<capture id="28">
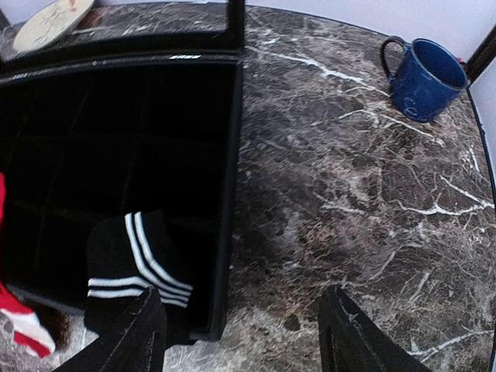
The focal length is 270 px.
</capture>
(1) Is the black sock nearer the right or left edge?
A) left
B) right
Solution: A)
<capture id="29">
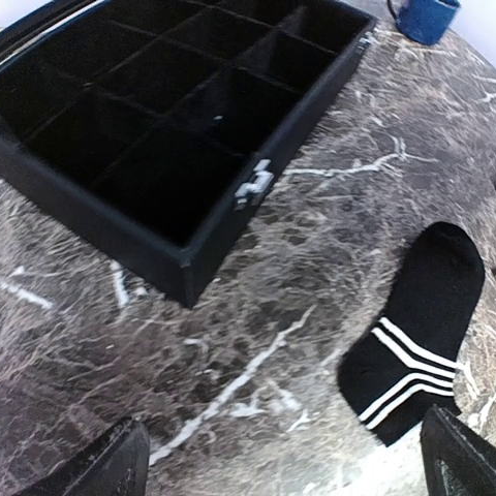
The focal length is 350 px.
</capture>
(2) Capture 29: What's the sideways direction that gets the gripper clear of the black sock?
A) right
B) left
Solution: B)
